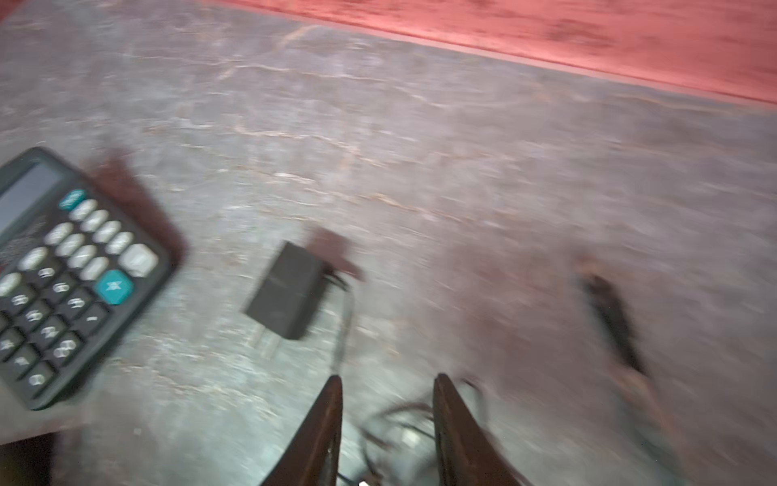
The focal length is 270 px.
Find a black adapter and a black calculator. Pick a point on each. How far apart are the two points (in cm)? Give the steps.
Black adapter: at (281, 306), depth: about 16.3 cm
Black calculator: at (85, 267), depth: about 19.5 cm
Offset in the image plane: about 15.4 cm
Depth offset = 19.5 - 16.3 = 3.2 cm
Total distance = sqrt(offset in the image plane^2 + depth offset^2) = sqrt(15.4^2 + 3.2^2) = 15.7 cm
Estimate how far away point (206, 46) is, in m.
0.297
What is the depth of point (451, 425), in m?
0.069
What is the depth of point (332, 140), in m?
0.233
